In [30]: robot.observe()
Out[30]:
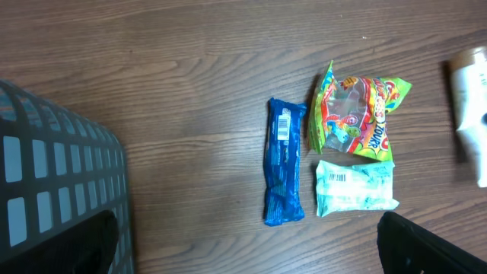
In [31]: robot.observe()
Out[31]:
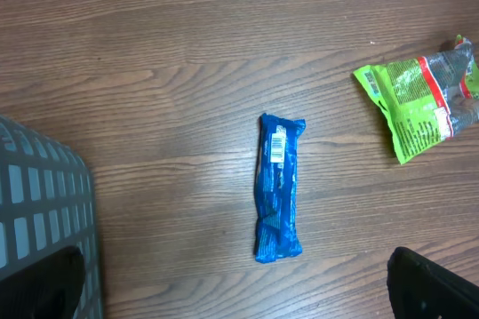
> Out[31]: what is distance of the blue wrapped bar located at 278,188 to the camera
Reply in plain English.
That's 14.4 inches.
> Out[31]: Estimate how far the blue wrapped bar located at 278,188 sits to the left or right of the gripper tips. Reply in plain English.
My estimate is 2.3 inches to the right.
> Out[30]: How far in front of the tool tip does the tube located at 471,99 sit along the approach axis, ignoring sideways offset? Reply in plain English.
11.3 inches more.
